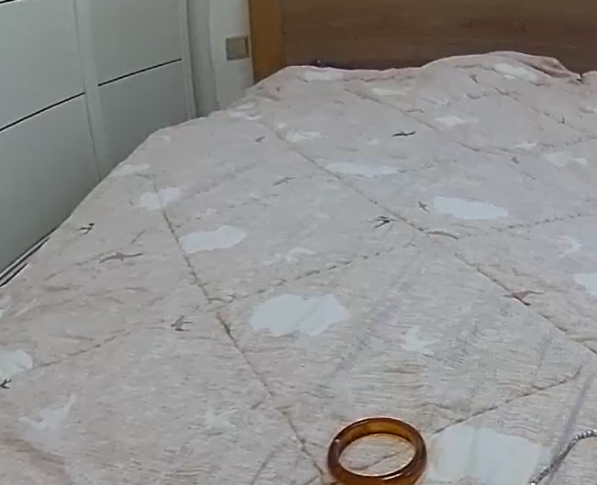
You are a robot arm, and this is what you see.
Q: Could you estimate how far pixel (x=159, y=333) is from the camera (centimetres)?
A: Depth: 60 centimetres.
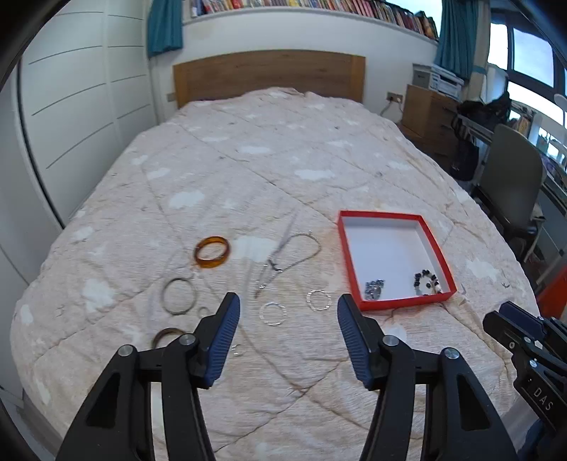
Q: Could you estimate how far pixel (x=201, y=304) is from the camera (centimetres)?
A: Depth: 33 centimetres.
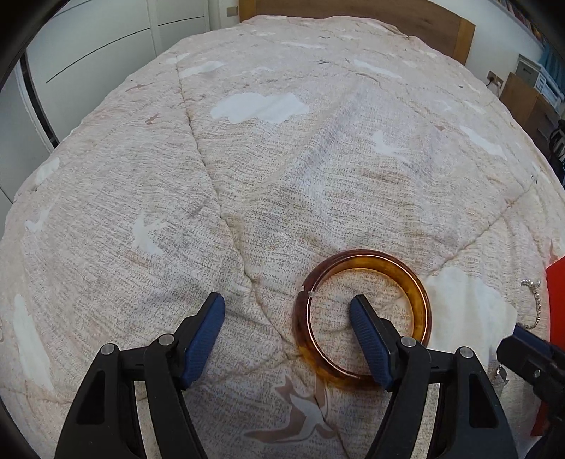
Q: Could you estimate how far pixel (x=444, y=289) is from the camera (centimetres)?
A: Depth: 10 centimetres.
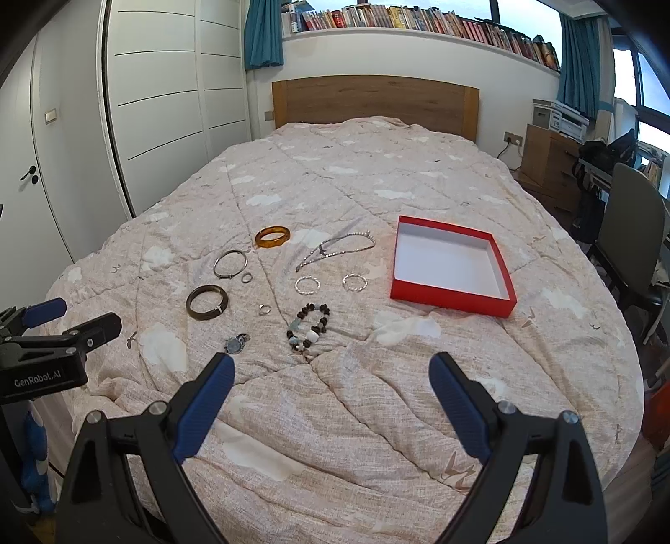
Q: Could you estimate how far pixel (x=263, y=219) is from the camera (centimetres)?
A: Depth: 59 centimetres.
